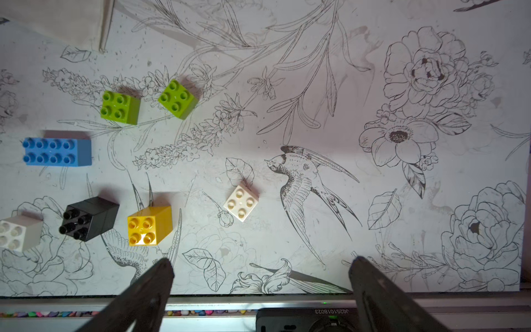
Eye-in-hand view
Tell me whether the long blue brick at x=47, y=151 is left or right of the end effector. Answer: Left
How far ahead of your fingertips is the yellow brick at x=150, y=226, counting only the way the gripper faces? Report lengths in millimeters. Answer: 91 mm
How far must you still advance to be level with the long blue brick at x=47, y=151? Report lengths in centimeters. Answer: 14.2 cm
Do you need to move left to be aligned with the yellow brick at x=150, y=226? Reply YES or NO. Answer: YES
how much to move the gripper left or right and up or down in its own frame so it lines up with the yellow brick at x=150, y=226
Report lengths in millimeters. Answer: 124 mm to the left and 63 mm down
